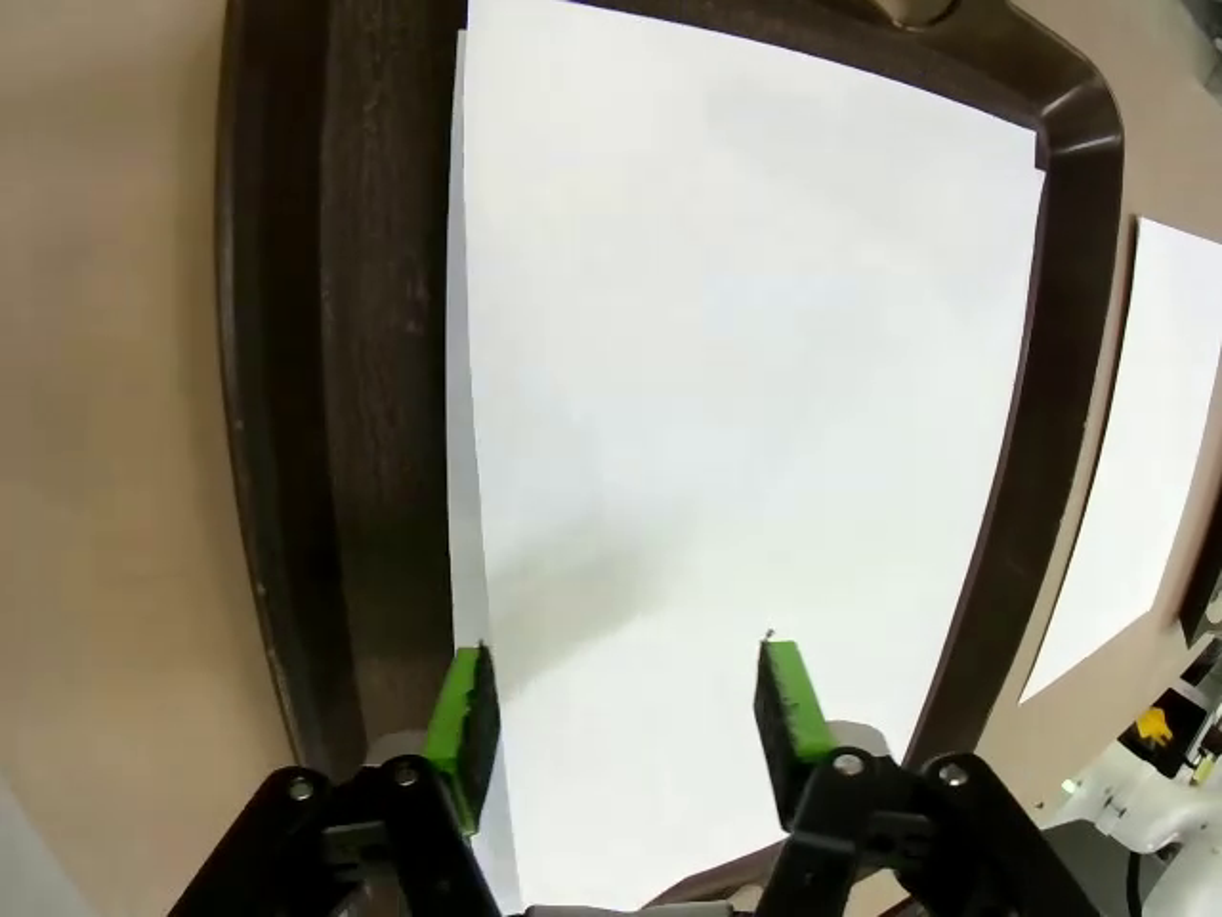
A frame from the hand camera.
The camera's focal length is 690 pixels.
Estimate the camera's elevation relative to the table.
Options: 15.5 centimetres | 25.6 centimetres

15.5 centimetres

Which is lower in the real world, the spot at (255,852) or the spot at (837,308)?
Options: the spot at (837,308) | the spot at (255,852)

the spot at (837,308)

